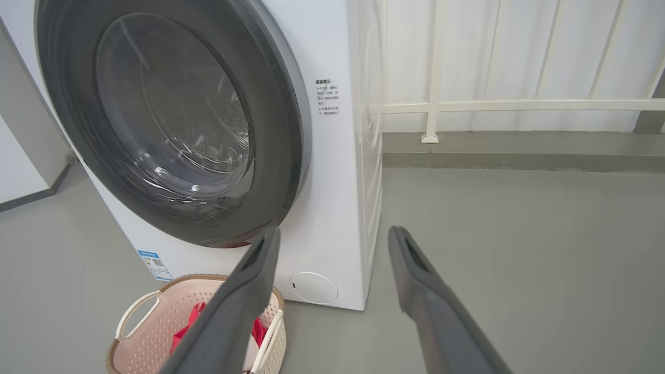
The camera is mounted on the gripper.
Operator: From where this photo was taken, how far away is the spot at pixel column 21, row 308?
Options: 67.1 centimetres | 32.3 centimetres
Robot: 67.1 centimetres
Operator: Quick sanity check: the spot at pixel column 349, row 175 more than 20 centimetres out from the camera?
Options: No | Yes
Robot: Yes
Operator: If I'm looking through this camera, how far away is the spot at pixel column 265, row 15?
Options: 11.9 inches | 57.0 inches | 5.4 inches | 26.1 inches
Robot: 11.9 inches
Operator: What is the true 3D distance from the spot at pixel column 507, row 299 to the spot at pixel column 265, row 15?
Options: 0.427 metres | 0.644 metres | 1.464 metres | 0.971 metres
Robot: 0.644 metres
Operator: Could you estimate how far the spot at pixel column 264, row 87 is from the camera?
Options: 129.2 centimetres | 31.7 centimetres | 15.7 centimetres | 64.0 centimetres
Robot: 31.7 centimetres
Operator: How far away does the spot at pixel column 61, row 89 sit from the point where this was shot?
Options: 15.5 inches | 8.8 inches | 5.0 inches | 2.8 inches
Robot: 15.5 inches
